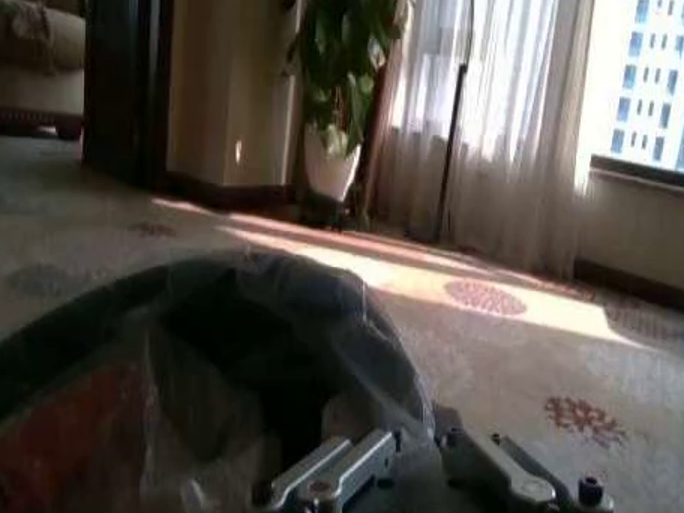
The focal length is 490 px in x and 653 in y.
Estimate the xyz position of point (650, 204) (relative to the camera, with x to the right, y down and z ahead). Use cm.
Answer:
(164.2, -20.8, 245.7)

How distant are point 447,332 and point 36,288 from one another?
124.5cm

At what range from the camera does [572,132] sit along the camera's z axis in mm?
2565

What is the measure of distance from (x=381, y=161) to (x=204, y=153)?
1.13 m

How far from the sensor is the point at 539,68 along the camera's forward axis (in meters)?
2.65

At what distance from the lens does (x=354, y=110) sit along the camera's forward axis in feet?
8.33

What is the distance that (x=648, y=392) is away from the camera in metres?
1.45

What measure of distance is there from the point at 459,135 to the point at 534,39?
579 millimetres

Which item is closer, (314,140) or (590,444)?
(590,444)

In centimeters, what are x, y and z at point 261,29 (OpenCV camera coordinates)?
(-43.8, -94.6, 276.1)

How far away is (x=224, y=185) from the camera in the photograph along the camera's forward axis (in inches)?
106.94

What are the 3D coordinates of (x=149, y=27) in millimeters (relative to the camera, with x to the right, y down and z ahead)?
(-1035, -928, 2739)

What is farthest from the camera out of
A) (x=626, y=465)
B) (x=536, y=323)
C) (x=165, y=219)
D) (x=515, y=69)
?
(x=515, y=69)

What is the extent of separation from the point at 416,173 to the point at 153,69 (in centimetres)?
158.4

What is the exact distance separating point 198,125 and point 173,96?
0.19m

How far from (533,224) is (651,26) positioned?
102.6 centimetres

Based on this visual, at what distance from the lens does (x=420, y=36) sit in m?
3.07

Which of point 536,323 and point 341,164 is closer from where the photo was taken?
point 536,323

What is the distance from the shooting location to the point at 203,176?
279.3 centimetres

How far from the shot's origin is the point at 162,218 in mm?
2337

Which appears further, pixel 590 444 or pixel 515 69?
pixel 515 69

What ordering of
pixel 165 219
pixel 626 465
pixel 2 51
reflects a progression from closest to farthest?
pixel 626 465 → pixel 165 219 → pixel 2 51

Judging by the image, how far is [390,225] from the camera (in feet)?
10.38
